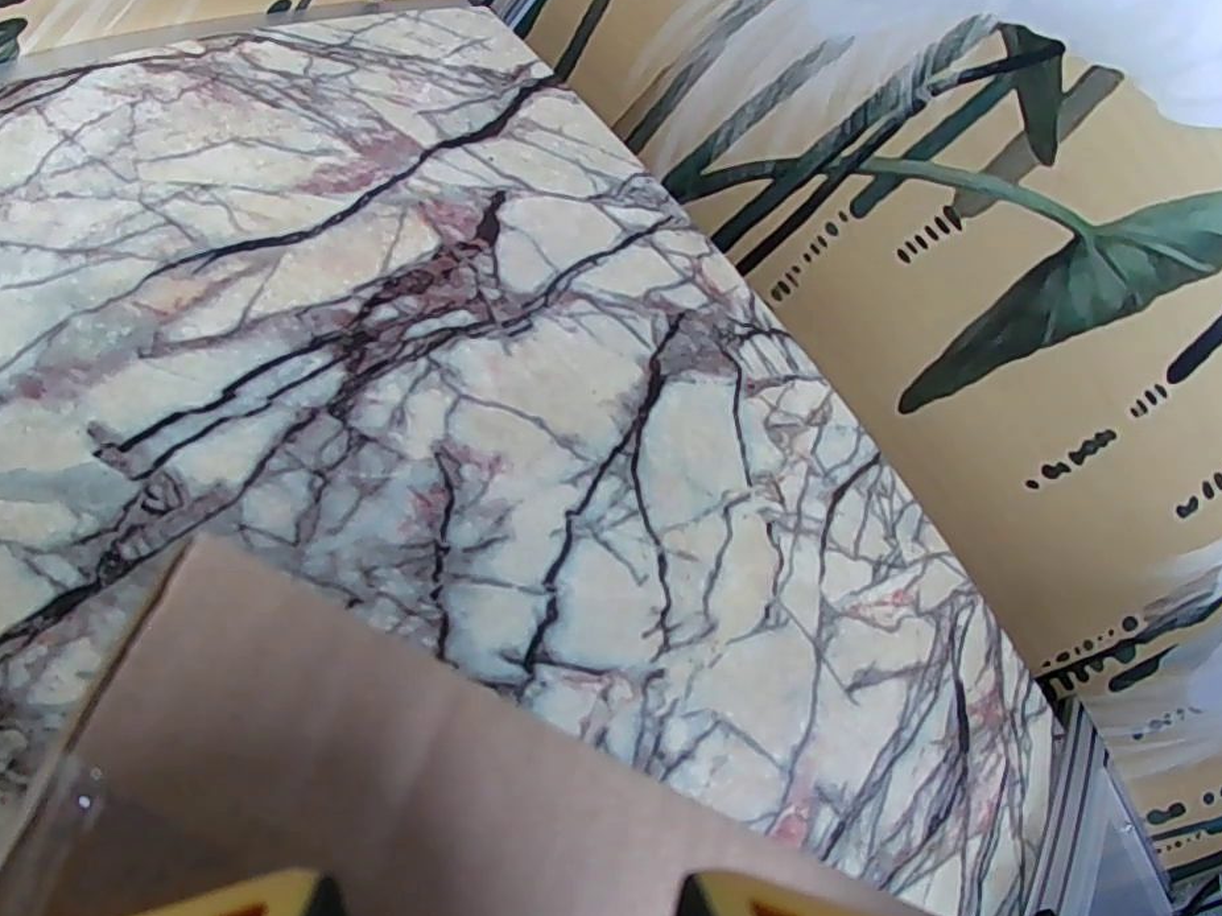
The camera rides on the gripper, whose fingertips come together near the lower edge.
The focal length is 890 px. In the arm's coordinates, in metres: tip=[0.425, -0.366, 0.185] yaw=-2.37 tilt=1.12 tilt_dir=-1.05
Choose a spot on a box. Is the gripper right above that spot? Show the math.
Box: at (254, 733)
Where the gripper would land: (409, 892)
Offset right in the image ≈ -0.021 m
Offset up in the image ≈ 0.018 m
Image right, in the arm's axes = (cos(yaw), sin(yaw)) = (cos(-2.37), sin(-2.37)) = (-0.717, -0.697)
Image up, in the arm's axes = (-sin(yaw), cos(yaw)) = (0.697, -0.717)
Move = offset right × image right + offset up × image up = -0.021 × (-0.717, -0.697) + 0.018 × (0.697, -0.717) = (0.028, 0.002) m
Target = tip + move = (0.425, -0.366) + (0.028, 0.002) = (0.453, -0.364) m
Length of the move = √(0.028² + 0.002²) = 0.028 m
Lined up (within 0.02 m)? 0.028 ≥ 0.02, so no
